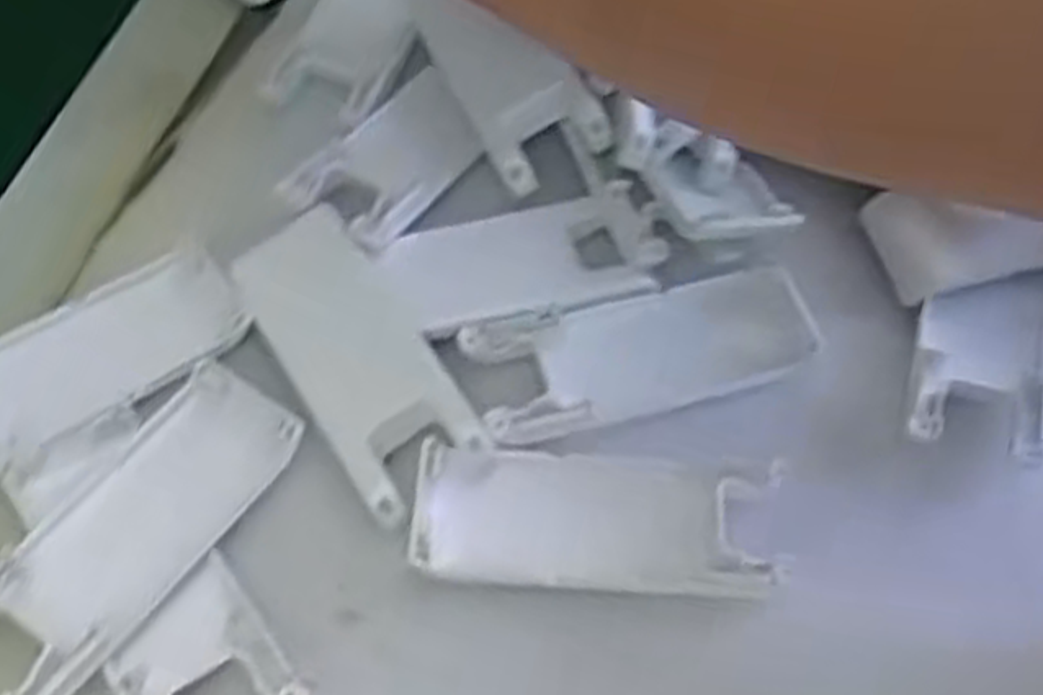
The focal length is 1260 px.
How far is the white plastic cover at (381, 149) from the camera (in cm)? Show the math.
Edges: (288, 206), (446, 83)
Physical size ≈ 6.6 cm
Size in the image = √((446 − 288)² + (206 − 83)²) = 200 px
Depth = focal length × physical size ÷ size in the image = 1260 × 6.6 ÷ 200 = 41.6 cm
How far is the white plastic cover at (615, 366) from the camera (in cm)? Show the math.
Edges: (483, 414), (818, 344)
Physical size ≈ 10.4 cm
Size in the image = √((818 − 483)² + (414 − 344)²) = 342 px
Depth = focal length × physical size ÷ size in the image = 1260 × 10.4 ÷ 342 = 38.3 cm
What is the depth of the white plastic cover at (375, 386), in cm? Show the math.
Edges: (235, 260), (404, 518)
Physical size ≈ 9.0 cm
Size in the image = √((404 − 235)² + (518 − 260)²) = 308 px
Depth = focal length × physical size ÷ size in the image = 1260 × 9.0 ÷ 308 = 36.8 cm
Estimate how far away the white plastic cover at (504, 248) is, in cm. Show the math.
Edges: (393, 290), (653, 223)
Physical size ≈ 8.3 cm
Size in the image = √((653 − 393)² + (290 − 223)²) = 268 px
Depth = focal length × physical size ÷ size in the image = 1260 × 8.3 ÷ 268 = 39.0 cm
